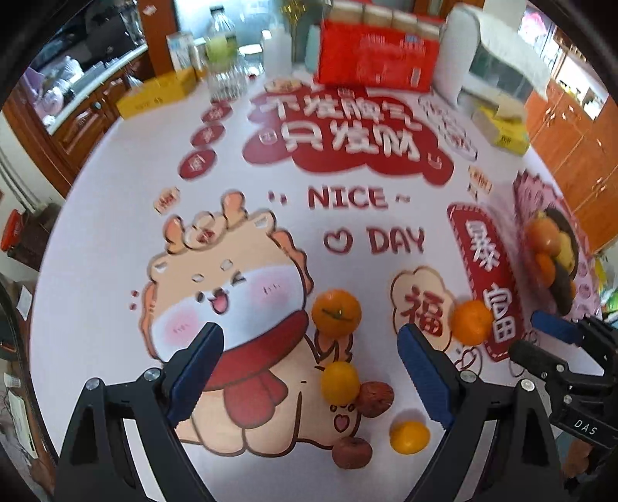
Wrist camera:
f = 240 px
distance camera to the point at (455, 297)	0.217 m.
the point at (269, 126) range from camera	0.315 m.
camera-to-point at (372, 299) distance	0.214 m.
